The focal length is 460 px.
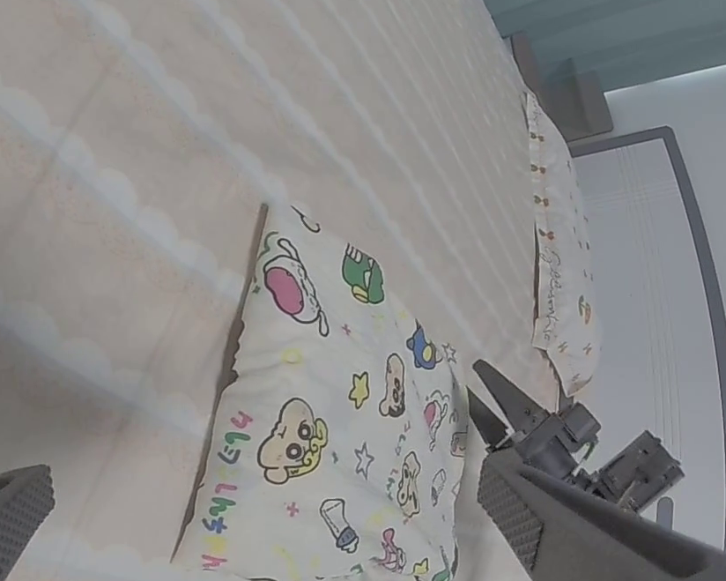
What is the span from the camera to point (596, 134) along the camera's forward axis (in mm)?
1568

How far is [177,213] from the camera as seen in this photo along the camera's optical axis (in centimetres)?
22.2

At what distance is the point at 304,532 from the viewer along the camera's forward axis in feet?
0.740

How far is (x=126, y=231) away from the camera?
0.641 ft

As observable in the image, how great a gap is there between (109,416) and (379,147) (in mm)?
339

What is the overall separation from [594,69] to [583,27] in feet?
0.677

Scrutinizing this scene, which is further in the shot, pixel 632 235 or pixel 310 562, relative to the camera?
pixel 632 235

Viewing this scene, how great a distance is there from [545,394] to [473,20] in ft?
2.803

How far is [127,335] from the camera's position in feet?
0.627

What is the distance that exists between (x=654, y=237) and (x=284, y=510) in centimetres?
147.6

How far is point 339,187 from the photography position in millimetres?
358

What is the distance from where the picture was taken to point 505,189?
34.15 inches

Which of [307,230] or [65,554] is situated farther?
[307,230]

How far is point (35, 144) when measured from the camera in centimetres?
15.6

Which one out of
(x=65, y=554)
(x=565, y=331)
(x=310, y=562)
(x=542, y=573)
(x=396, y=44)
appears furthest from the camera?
(x=565, y=331)

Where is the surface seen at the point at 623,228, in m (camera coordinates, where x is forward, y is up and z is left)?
(1.378, 0.178, -0.827)

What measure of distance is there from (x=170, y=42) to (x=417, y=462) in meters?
0.353

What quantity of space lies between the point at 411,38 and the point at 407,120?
15.7 cm

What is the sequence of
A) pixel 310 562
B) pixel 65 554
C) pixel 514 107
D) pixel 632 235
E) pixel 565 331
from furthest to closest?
pixel 632 235
pixel 514 107
pixel 565 331
pixel 310 562
pixel 65 554

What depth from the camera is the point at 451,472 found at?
43.8cm

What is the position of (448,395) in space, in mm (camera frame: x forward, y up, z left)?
(437, -99, -82)

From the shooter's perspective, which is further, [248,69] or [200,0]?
[248,69]

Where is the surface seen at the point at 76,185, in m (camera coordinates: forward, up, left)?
(0.173, 0.046, 0.126)
